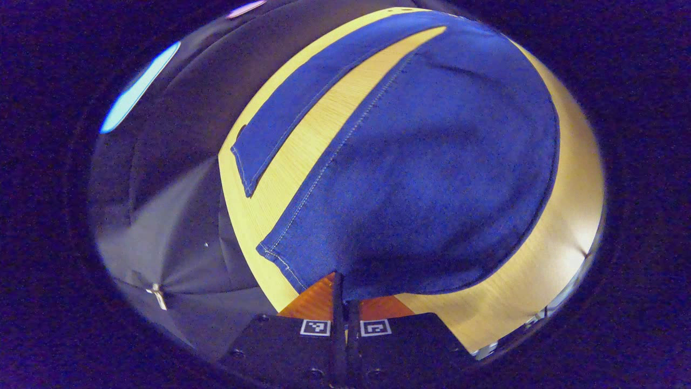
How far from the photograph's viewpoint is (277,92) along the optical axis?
27.0 centimetres

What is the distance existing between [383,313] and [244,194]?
305 mm

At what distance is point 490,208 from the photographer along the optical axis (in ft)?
0.288

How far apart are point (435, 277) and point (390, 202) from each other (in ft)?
0.246

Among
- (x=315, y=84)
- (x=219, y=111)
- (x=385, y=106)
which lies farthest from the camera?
(x=219, y=111)

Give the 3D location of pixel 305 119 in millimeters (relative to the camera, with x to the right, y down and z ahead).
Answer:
(-55, -124, 215)

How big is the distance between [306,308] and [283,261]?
0.117 meters

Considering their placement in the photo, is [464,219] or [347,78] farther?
[347,78]

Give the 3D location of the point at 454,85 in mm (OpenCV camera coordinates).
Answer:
(107, -125, 108)

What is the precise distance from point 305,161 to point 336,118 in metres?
0.070

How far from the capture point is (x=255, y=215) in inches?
9.83

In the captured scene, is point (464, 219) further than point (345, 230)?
No

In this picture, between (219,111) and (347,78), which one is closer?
(347,78)

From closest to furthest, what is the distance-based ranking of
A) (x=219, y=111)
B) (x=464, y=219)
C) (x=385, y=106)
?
(x=464, y=219) < (x=385, y=106) < (x=219, y=111)

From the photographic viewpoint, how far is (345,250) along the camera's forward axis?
14.7 cm

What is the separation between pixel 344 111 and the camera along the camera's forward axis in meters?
0.179

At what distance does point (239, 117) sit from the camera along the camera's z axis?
1.328 feet

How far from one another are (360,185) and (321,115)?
125mm

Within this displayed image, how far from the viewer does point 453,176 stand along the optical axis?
0.358 ft

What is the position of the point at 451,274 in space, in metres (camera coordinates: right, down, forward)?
(0.072, 0.059, 0.090)

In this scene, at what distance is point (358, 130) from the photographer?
0.531 feet

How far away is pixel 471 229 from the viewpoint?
94 millimetres

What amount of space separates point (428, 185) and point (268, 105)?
1.105ft
